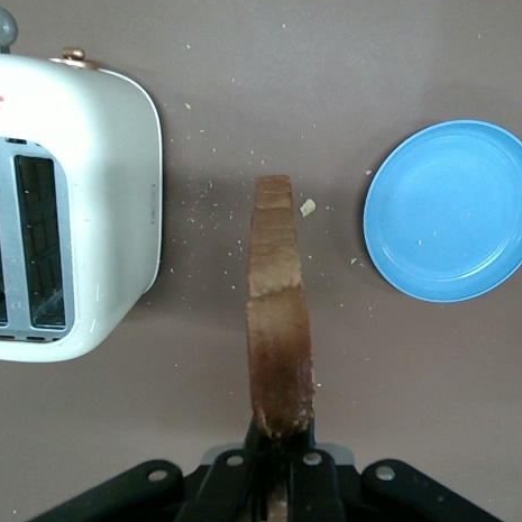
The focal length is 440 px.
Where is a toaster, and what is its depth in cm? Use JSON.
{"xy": [56, 148], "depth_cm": 28.2}
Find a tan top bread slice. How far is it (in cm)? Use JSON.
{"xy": [278, 328], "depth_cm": 12.9}
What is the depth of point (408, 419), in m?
0.573
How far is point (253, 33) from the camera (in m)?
0.415
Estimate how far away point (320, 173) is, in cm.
46.2
